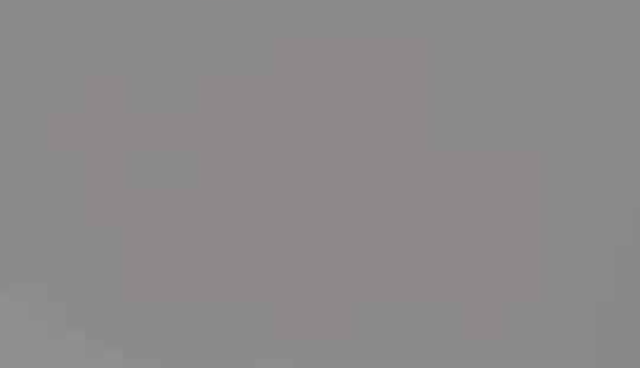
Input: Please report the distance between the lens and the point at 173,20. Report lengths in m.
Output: 0.523 m.
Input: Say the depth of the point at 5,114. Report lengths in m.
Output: 0.533 m.
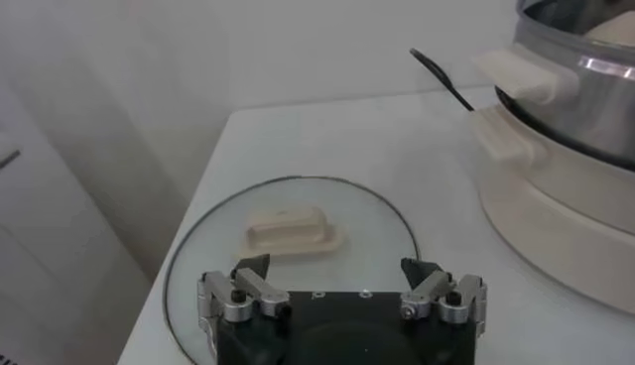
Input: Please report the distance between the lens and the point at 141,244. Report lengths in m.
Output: 0.937 m.
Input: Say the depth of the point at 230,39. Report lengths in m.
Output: 0.585 m.
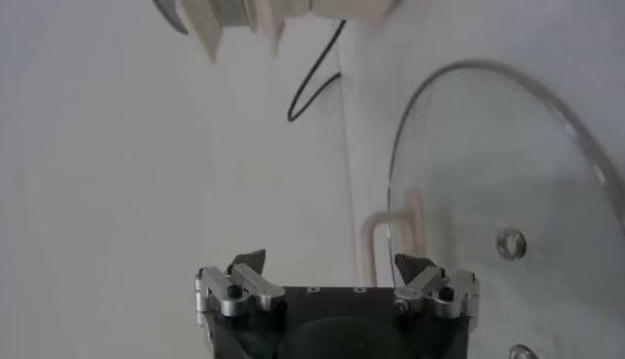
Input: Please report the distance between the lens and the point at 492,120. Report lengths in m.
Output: 0.191 m.
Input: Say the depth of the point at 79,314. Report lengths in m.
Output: 0.568 m.
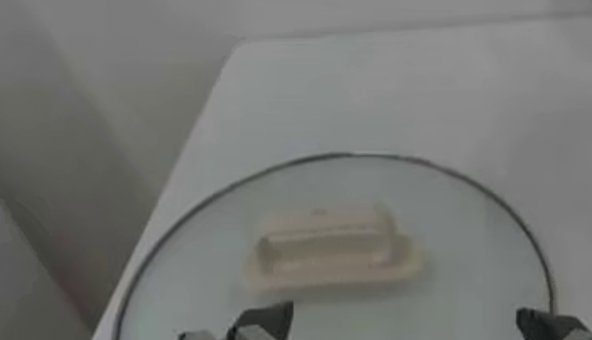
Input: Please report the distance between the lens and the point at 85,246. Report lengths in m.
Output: 0.960 m.
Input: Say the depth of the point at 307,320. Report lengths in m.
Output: 0.347 m.
